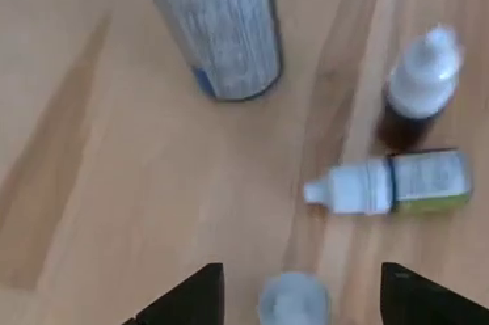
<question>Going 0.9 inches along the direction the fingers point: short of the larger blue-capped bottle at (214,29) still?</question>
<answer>Yep.</answer>
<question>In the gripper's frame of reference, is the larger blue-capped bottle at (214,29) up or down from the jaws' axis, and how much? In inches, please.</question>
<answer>It's 2.4 inches up.</answer>
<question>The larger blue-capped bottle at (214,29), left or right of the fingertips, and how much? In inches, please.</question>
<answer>Best guess: 0.9 inches left.</answer>
